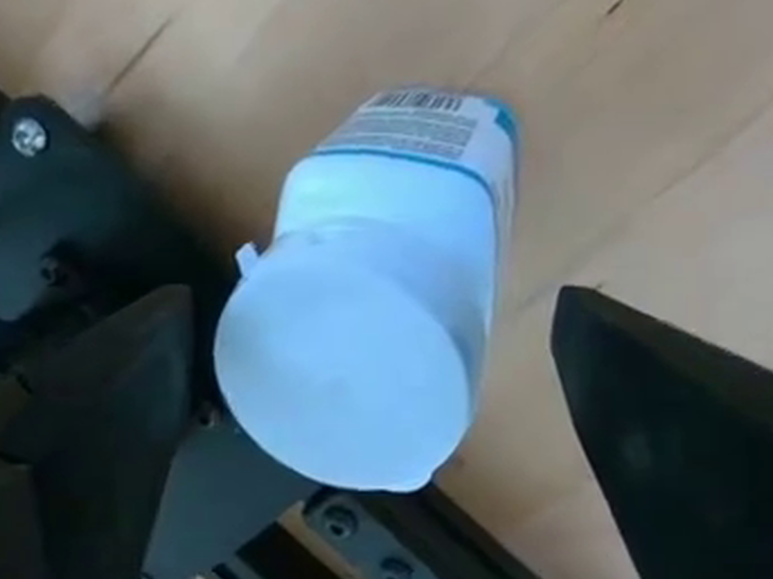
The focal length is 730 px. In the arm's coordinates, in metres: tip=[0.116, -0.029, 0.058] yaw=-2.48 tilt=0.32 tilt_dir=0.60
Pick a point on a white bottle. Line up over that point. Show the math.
White bottle: pixel (354, 330)
Spot straight below the gripper: (359, 319)
Gap right in the image ≈ 0.001 m
Gap up in the image ≈ 0.003 m
Image right, in the arm's axes = (cos(yaw), sin(yaw)) = (cos(-2.48), sin(-2.48)) = (-0.789, -0.614)
Image up, in the arm's axes = (-sin(yaw), cos(yaw)) = (0.614, -0.789)
Move = gap right * image right + gap up * image up = 0.001 * (-0.789, -0.614) + 0.003 * (0.614, -0.789) = (0.001, -0.003) m
Target = tip + move = (0.116, -0.029) + (0.001, -0.003) = (0.117, -0.032) m
Length of the move = sqrt(0.001^2 + (-0.003)^2) = 0.003 m
Lined up before the move (within 0.02 m)? 0.003 < 0.02, so yes
